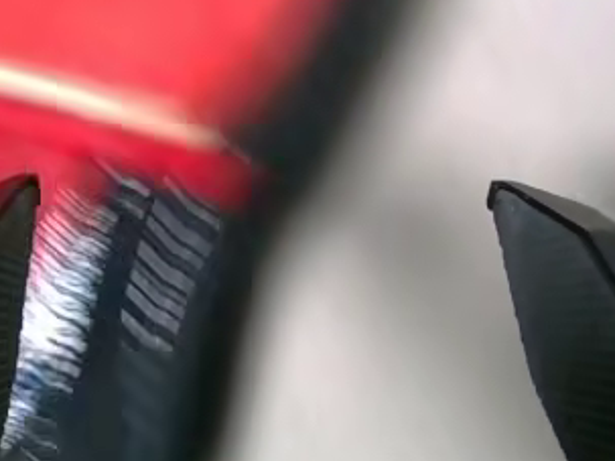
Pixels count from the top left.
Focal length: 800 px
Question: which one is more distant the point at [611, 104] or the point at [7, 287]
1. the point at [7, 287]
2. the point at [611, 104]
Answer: 2

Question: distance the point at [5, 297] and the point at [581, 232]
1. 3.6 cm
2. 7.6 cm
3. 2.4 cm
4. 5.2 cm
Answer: 2

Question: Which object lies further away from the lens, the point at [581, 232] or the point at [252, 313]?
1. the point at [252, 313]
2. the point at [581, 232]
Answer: 1

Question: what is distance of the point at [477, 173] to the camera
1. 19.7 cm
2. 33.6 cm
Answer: 1

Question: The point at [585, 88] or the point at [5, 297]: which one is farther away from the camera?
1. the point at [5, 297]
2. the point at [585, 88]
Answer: 2

